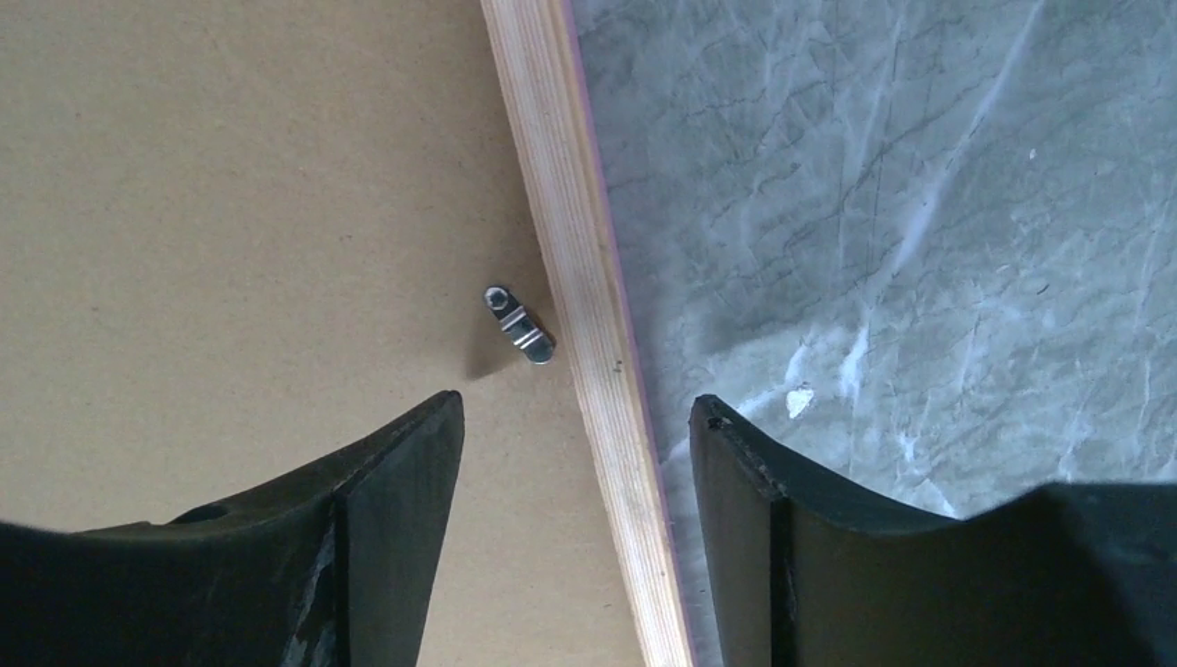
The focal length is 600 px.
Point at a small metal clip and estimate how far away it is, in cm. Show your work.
Position in the image: (518, 325)
Endpoints: (487, 289), (548, 360)
Size in the image = sqrt((548 - 487)^2 + (360 - 289)^2) = 94 px
Real size: about 2.5 cm
Depth = focal length * real size / size in the image = 600 * 2.5 / 94 = 16.0 cm
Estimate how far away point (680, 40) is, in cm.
13.2
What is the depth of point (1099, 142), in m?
0.14
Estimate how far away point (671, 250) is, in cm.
15.4
